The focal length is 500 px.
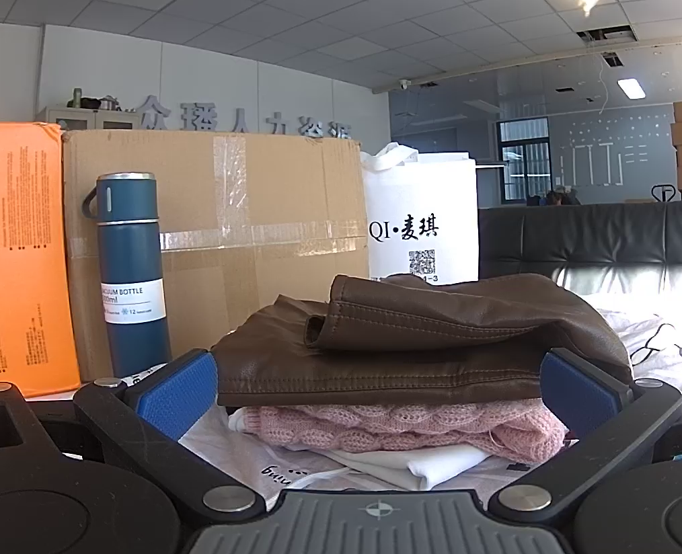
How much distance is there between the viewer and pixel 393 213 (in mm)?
778

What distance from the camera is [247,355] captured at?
296 mm

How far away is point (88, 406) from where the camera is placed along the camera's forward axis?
0.081 meters

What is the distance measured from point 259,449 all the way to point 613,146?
6.169 meters

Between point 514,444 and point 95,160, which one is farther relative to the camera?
point 95,160

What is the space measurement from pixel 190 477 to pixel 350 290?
0.202 m

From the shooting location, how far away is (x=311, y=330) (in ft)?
1.048

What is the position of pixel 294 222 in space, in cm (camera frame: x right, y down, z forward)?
(-5.9, -6.8, 63.4)

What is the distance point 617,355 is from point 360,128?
5.789 metres

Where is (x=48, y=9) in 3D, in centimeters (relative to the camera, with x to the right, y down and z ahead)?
(-223.7, -191.4, 289.9)

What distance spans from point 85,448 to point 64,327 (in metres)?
0.451

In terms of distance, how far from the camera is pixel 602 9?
3.330 meters

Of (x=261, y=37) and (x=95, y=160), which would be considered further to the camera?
(x=261, y=37)

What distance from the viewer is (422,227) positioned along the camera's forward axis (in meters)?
0.790

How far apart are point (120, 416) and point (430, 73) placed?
5.855 m

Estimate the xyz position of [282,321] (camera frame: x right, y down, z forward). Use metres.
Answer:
(-0.041, 0.031, 0.350)

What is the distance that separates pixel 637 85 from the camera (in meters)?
4.799

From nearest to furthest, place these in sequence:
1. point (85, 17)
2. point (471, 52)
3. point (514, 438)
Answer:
1. point (514, 438)
2. point (85, 17)
3. point (471, 52)

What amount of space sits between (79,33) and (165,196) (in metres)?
3.905

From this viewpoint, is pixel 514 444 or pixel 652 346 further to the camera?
pixel 652 346

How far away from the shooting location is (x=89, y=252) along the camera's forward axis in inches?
18.87

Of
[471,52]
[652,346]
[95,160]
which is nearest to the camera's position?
[652,346]

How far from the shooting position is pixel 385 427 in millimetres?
271
